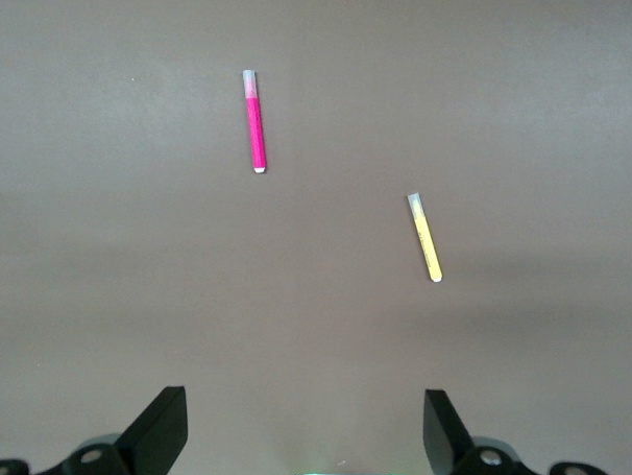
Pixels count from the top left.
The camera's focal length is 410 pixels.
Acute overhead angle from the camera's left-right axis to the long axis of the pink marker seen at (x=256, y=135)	84°
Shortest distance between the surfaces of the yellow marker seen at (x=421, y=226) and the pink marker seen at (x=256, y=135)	8.0 inches
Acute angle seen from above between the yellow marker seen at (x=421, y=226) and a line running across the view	71°
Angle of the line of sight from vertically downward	11°
